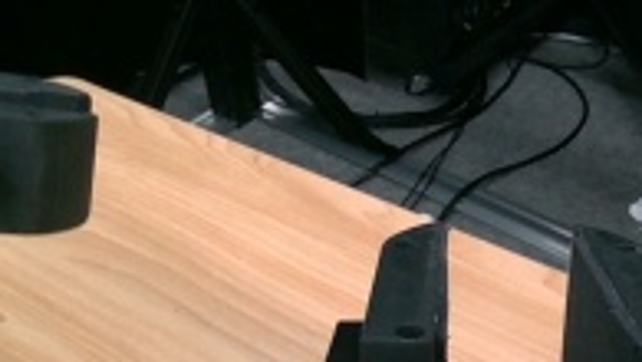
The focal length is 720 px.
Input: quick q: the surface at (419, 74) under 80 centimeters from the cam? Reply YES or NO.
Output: NO.
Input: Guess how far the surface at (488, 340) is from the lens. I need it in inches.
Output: Approximately 13.5 inches.
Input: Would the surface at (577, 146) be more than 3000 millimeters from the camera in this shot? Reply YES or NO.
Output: NO.
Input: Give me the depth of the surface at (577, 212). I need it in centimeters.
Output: Approximately 132.1 centimeters.
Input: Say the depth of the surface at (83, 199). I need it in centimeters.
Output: Approximately 15.6 centimeters.
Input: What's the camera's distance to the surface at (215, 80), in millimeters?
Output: Approximately 1478 millimeters.
